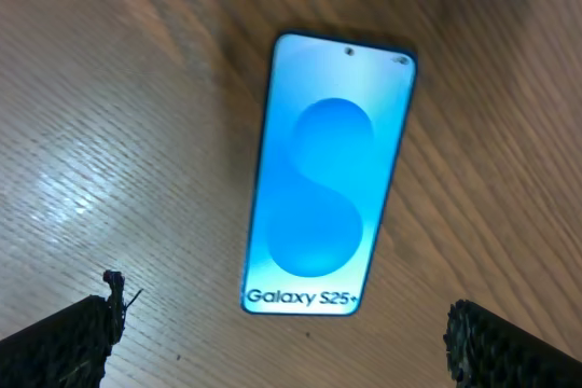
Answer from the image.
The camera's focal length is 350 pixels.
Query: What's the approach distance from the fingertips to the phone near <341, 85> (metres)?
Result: 0.11 metres.
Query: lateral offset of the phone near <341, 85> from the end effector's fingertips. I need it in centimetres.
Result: Right: 3 centimetres.
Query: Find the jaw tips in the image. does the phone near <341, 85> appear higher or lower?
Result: Higher.
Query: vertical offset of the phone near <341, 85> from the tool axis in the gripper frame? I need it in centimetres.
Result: Up: 4 centimetres.
